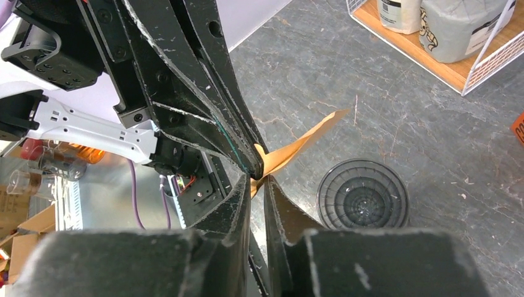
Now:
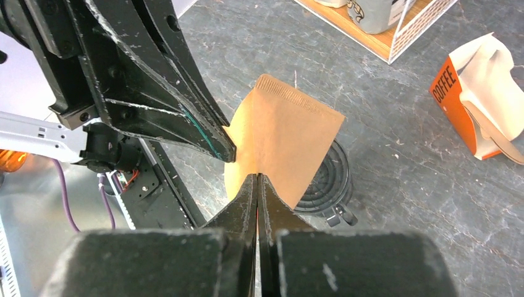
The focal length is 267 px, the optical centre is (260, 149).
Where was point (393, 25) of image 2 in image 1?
[472, 54]
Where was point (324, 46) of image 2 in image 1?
[389, 73]
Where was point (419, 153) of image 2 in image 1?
[492, 196]
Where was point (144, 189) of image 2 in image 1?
[198, 194]
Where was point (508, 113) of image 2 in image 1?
out of view
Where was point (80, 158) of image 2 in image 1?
[150, 160]
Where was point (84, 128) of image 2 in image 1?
[155, 133]
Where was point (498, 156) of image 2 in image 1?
out of view
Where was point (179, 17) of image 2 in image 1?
[247, 37]
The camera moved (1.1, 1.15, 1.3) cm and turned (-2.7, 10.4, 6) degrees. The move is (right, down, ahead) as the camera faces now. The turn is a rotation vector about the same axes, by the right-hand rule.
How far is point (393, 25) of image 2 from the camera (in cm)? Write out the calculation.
Match in image 1: (472, 54)
Lens distortion: small
With the camera's turn undone = (472, 54) rotated by (2.7, -10.4, -6) degrees = (395, 34)
Disparity in y = 34 − 25 = 9 px, too small to triangulate
Estimated depth ≈ 48.5 cm
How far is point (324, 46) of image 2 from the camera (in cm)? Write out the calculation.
Match in image 1: (389, 73)
Lens distortion: small
With the camera's turn undone = (389, 73) rotated by (2.7, -10.4, -6) degrees = (326, 55)
Disparity in y = 55 − 46 = 9 px, too small to triangulate
Estimated depth ≈ 54.1 cm
